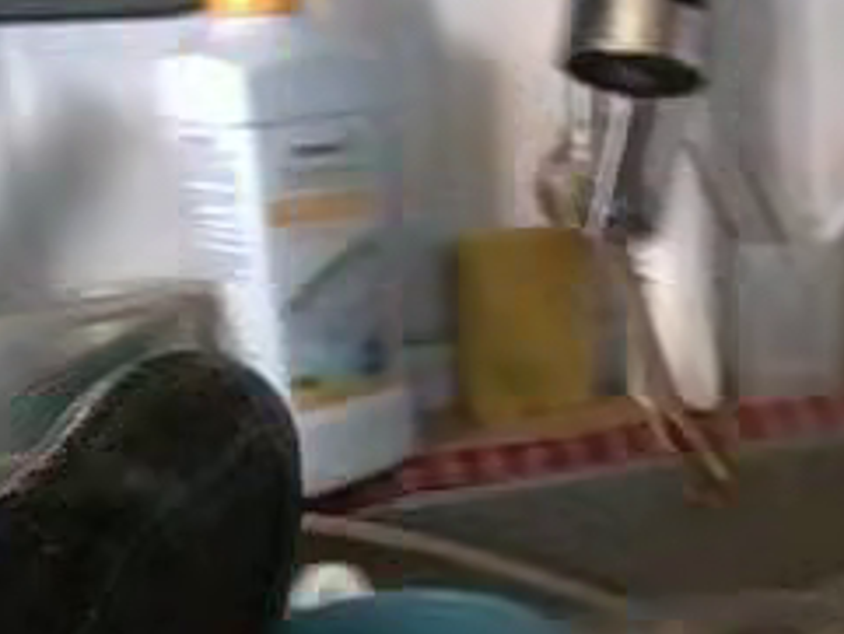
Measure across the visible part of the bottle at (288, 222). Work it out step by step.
Actual size ~ 8.3 cm
Opposite edges: (189, 230), (391, 215)
Apparent size = sqrt((391 - 189)**2 + (230 - 215)**2) = 203 px
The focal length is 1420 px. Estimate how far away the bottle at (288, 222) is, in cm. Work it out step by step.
Depth = focal length * actual size / apparent size = 1420 * 8.3 / 203 = 58.1 cm
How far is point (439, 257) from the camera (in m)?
0.683
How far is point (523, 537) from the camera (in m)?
0.627
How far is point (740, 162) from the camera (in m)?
0.718
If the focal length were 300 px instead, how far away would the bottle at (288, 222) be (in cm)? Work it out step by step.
Depth = focal length * actual size / apparent size = 300 * 8.3 / 203 = 12.3 cm
